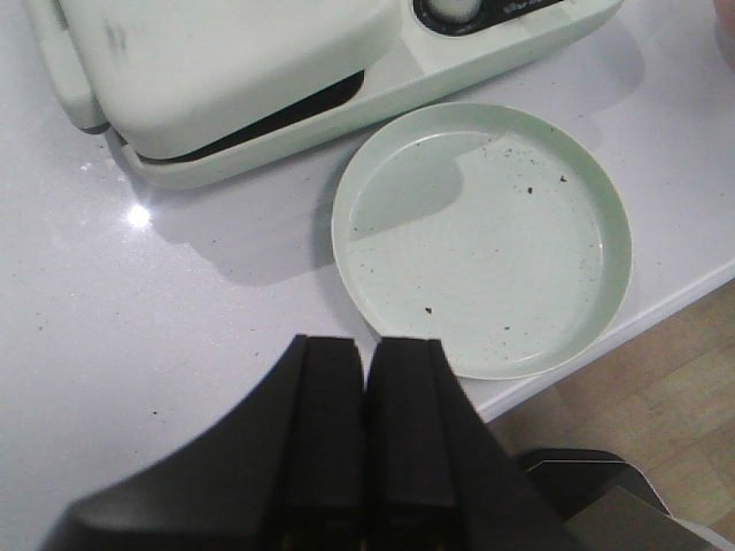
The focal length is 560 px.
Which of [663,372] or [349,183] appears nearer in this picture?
[349,183]

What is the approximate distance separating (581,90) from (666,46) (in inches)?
3.30

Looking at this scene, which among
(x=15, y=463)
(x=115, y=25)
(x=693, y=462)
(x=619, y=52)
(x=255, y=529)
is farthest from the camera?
(x=693, y=462)

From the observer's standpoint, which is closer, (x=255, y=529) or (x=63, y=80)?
(x=255, y=529)

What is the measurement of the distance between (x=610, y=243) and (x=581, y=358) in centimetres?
7.7

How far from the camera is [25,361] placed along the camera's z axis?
0.329 metres

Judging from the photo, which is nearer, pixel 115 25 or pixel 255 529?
pixel 255 529

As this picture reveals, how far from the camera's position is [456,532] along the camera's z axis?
6.8 centimetres

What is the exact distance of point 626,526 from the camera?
77.1cm

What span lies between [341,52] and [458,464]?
253 millimetres

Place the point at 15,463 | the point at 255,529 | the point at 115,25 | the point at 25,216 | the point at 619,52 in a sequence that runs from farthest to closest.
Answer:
the point at 619,52 > the point at 25,216 > the point at 15,463 > the point at 115,25 > the point at 255,529

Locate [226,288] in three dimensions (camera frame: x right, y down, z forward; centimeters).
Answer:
(-8.8, 2.3, 35.2)

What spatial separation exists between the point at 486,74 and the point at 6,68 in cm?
33.5

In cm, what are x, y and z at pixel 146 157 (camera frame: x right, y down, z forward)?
(-12.0, -5.1, 30.9)

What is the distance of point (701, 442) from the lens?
3.526ft

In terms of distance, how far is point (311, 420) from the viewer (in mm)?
86

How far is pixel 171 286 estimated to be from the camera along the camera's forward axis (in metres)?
0.350

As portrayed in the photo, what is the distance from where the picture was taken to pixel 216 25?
0.932ft

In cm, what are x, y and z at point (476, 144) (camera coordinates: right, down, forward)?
(7.5, -7.6, 39.6)

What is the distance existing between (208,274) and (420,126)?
0.565ft

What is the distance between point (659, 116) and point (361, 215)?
0.233 m

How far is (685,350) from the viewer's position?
114.1cm

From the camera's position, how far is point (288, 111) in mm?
323
